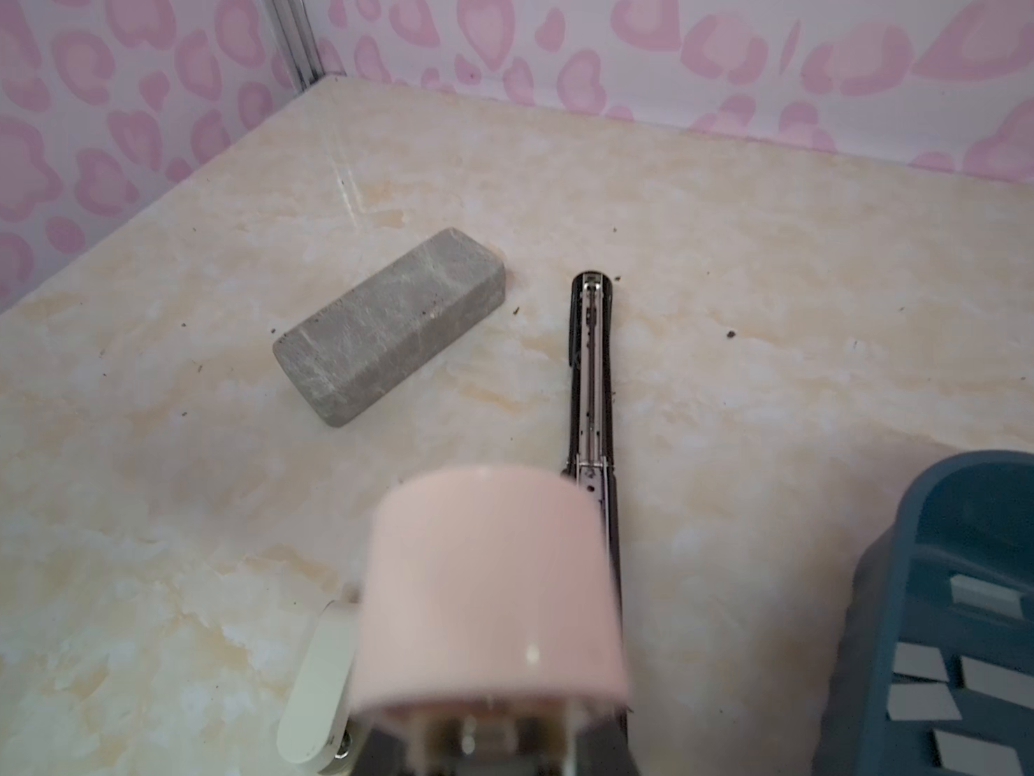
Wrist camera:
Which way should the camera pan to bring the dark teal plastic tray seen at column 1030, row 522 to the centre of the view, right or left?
right
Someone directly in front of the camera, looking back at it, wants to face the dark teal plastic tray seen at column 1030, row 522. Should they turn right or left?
left
